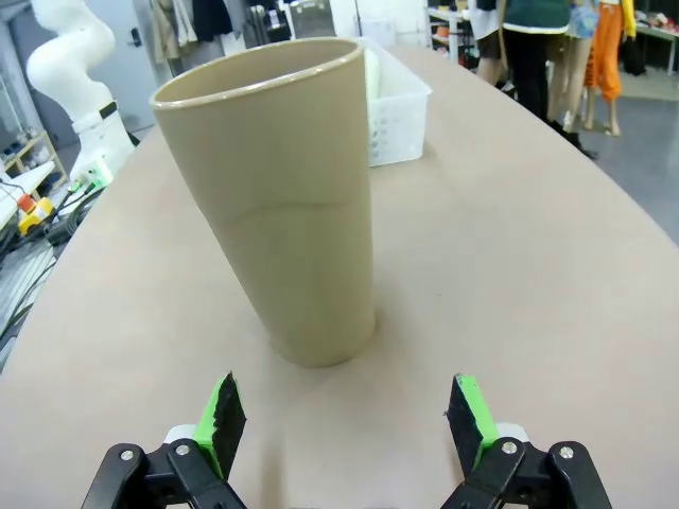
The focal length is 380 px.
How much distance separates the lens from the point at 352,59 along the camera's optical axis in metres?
0.12

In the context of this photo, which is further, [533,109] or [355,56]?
[533,109]

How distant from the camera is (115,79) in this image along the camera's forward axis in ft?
10.21

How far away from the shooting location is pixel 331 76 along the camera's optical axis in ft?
0.37

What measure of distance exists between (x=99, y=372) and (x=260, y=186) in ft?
0.67

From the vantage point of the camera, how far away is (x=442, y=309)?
9.20 inches

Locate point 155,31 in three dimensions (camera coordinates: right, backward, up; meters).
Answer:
(-1.800, -2.937, 2.307)

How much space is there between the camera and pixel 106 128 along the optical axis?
697mm

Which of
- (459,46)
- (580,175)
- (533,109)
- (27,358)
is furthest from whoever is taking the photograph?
(459,46)

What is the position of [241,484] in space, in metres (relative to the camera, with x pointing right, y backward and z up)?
(-0.050, -0.169, -0.108)

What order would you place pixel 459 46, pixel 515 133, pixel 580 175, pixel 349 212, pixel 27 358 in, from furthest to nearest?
pixel 459 46
pixel 515 133
pixel 580 175
pixel 27 358
pixel 349 212

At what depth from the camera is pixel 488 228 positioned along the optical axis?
0.928 ft

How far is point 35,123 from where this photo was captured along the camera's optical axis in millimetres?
3329

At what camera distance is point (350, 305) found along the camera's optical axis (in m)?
0.19

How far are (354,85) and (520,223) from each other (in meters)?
0.21

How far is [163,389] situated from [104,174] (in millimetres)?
722

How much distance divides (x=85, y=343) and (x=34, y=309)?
11.2cm

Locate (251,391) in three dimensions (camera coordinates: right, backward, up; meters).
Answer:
(-0.051, -0.210, -0.070)

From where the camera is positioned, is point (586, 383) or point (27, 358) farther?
point (27, 358)

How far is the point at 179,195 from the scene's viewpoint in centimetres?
39.7

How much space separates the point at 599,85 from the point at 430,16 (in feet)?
5.32

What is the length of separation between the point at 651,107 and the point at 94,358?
4219mm

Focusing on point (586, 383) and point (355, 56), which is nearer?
point (355, 56)
